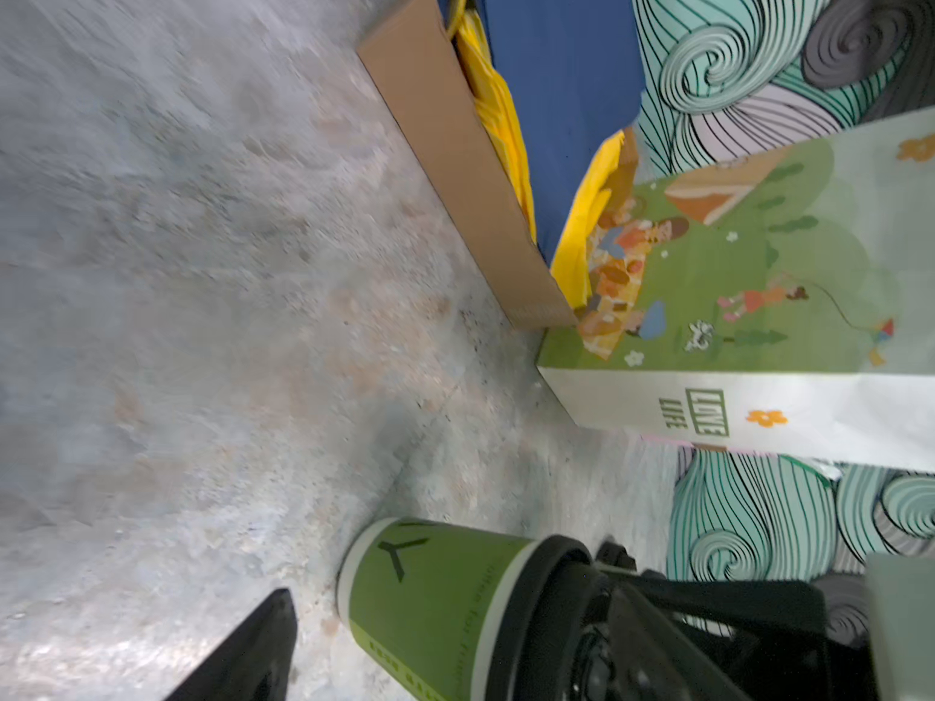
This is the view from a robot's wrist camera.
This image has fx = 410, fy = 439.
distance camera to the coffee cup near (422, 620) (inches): 6.6
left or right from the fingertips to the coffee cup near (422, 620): left
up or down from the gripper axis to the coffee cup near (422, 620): down
